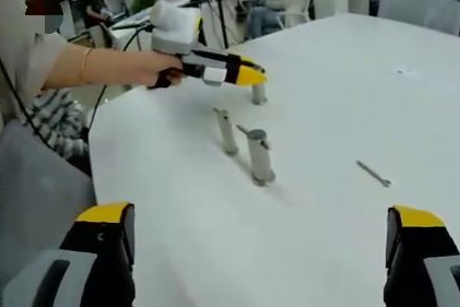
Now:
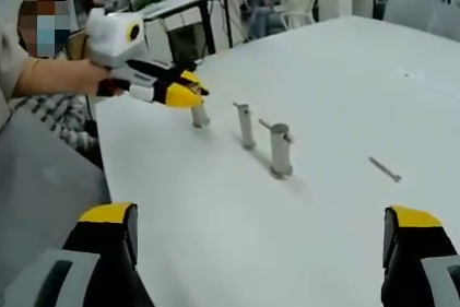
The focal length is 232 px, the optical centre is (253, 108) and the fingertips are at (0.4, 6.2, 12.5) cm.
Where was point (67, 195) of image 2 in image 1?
[56, 202]
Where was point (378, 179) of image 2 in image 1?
[366, 184]
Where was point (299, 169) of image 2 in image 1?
[282, 175]
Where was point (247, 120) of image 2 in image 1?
[227, 126]
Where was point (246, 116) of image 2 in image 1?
[226, 121]
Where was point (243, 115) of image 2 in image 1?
[222, 120]
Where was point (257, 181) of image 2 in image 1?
[238, 189]
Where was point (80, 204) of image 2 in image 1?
[71, 212]
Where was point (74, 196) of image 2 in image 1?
[64, 203]
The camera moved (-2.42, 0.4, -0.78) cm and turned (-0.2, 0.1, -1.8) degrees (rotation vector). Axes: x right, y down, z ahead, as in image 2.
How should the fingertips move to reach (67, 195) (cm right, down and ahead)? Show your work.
Match in image 1: (56, 202)
Lens distortion: too large to triangulate
Estimated depth ~ 19.8 cm
Right of the camera ~ -22.6 cm
Down from the camera ~ 10.4 cm
From the fingertips = (right, down, depth) - fingertips = (-22.6, 10.4, 19.8) - (0.4, 6.2, 12.5) = (-23.0, 4.2, 7.3) cm
If I closed now, would that point be between the fingertips? no
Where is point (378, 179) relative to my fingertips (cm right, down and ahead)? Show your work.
Match in image 1: (366, 184)
Lens distortion: too large to triangulate
Estimated depth ~ 23.3 cm
Right of the camera ~ 14.5 cm
Down from the camera ~ 8.2 cm
From the fingertips = (right, down, depth) - fingertips = (14.5, 8.2, 23.3) - (0.4, 6.2, 12.5) = (14.1, 2.0, 10.8) cm
If I closed now, would that point be between the fingertips? no
